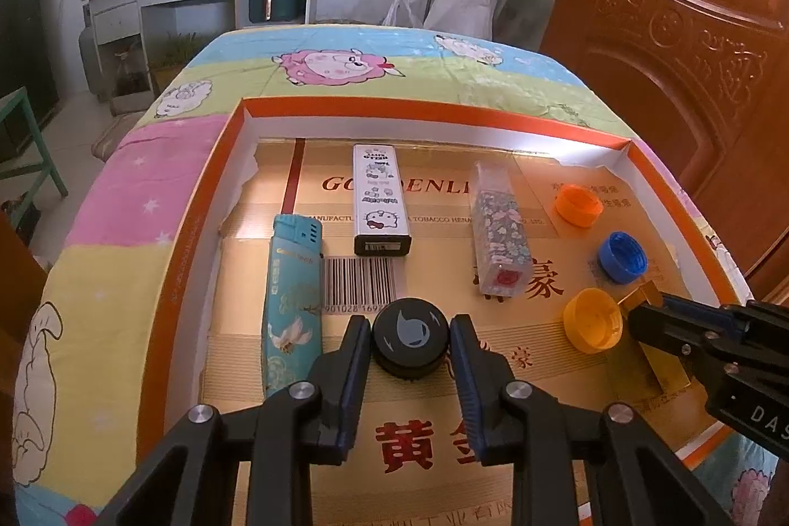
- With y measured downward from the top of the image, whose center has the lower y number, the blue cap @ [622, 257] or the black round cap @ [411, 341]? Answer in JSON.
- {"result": "the blue cap"}
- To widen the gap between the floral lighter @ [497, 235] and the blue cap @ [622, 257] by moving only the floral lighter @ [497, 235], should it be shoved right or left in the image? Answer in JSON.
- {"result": "left"}
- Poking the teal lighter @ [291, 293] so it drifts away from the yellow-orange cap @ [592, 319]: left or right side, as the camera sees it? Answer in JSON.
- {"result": "right"}
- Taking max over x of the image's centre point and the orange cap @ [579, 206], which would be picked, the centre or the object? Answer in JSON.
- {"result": "the object"}
